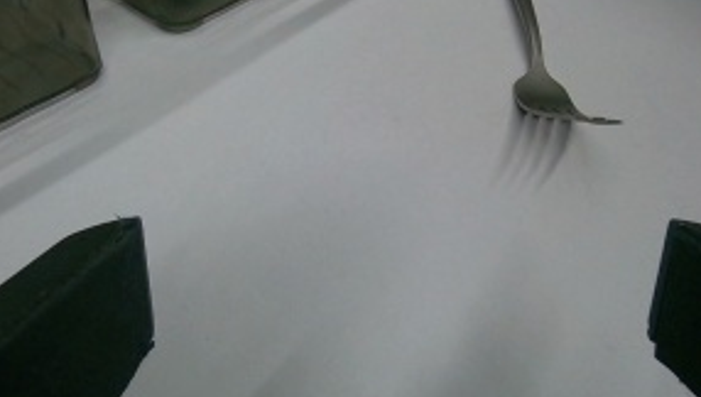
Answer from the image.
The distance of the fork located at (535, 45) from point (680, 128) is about 7.0 centimetres.
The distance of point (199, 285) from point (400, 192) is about 7.1 centimetres.
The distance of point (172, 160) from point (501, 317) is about 11.3 centimetres.
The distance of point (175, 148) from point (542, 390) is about 13.3 centimetres.
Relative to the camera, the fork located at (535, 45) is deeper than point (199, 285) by 9.6 centimetres.
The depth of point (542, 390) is 13.8 centimetres.
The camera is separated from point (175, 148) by 17.6 centimetres.
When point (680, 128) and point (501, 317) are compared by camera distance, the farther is point (680, 128).
